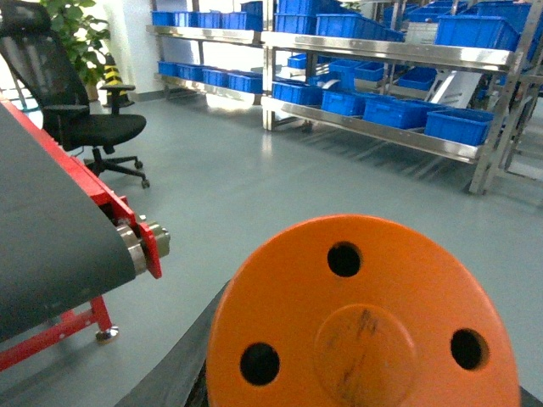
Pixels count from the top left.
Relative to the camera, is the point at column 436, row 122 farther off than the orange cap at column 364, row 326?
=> Yes
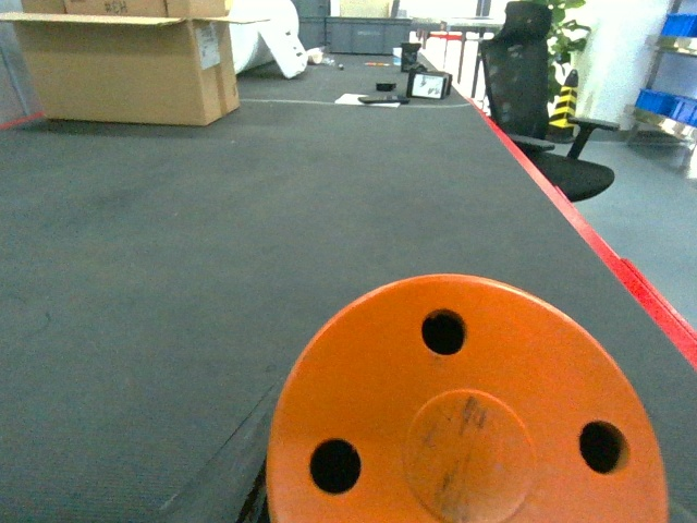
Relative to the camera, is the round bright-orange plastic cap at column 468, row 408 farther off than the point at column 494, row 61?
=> No
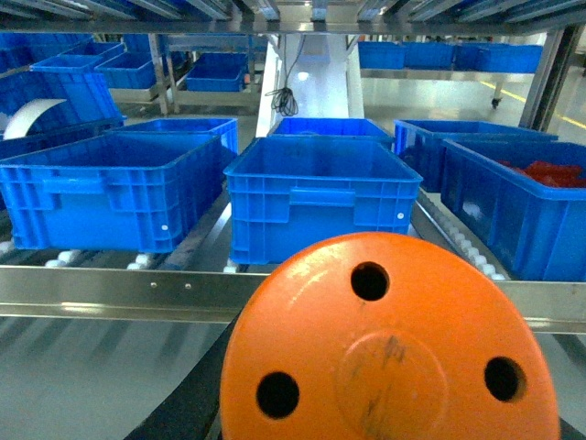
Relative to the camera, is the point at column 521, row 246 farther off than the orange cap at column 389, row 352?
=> Yes
